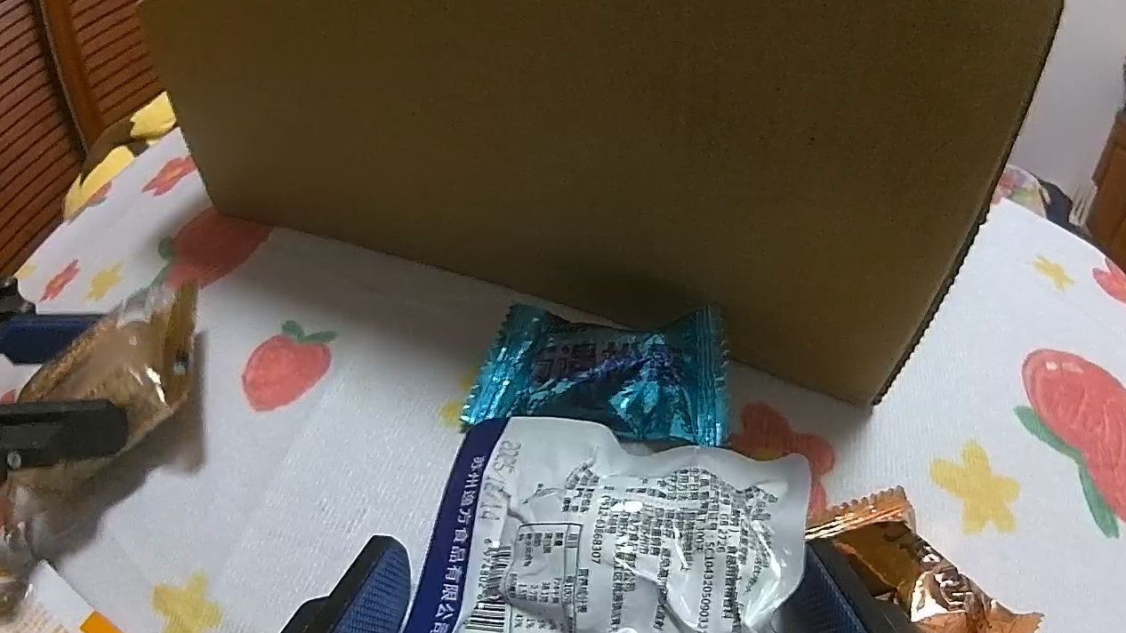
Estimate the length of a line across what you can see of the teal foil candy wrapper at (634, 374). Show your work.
Real size ≈ 6.4 cm
Edges: (479, 371), (727, 377)
Size in the image = √((727 - 479)² + (377 - 371)²) = 248 px
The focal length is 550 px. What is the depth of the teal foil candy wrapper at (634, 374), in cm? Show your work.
Distance from the camera = focal length × real size / size in the image = 550 × 6.4 / 248 = 14.2 cm
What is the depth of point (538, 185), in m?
0.13
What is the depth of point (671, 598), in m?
0.10
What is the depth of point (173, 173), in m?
0.26
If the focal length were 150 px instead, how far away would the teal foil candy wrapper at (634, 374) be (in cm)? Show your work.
Distance from the camera = focal length × real size / size in the image = 150 × 6.4 / 248 = 3.9 cm
